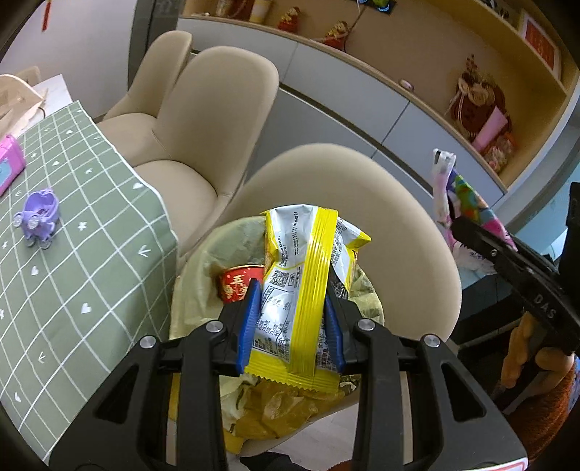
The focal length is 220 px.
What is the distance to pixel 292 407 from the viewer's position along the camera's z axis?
0.125m

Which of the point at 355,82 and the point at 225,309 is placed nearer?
the point at 225,309

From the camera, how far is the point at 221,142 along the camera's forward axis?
23.27 inches

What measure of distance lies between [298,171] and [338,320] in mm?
242

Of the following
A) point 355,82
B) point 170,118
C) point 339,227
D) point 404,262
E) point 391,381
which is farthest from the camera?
point 170,118

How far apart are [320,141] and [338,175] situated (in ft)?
1.723

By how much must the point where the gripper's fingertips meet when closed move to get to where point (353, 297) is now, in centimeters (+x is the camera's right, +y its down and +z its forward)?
(8.2, 4.8, 13.2)

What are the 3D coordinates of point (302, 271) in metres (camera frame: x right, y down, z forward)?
(0.007, 0.020, 0.109)

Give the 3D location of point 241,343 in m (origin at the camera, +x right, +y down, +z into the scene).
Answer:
(-0.017, 0.041, 0.072)

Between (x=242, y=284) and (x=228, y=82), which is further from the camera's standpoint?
(x=228, y=82)

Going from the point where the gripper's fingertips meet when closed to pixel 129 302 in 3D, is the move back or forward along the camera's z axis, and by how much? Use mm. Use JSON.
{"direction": "forward", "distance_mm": 47}

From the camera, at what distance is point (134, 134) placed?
2.335 feet

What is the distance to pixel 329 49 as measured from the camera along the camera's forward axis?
1.695 feet

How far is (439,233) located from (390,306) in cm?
11.5

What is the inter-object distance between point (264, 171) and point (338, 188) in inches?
4.39

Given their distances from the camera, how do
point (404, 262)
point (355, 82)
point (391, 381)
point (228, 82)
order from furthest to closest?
point (355, 82), point (228, 82), point (404, 262), point (391, 381)

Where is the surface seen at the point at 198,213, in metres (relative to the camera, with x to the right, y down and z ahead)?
(-0.278, -0.055, 0.652)

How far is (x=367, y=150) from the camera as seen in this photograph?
657 millimetres

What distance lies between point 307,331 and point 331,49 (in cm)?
75.8

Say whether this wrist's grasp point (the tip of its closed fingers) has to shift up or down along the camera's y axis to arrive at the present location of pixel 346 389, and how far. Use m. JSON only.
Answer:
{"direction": "down", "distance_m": 0.099}

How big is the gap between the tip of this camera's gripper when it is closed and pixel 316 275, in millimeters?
31

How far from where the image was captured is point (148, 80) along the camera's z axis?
0.699 meters

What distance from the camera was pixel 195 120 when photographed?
0.601 m

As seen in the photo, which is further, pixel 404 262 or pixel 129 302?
pixel 404 262

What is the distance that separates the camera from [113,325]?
0.508 ft

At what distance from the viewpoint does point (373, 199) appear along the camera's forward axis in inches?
10.33

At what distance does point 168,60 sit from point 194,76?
304mm
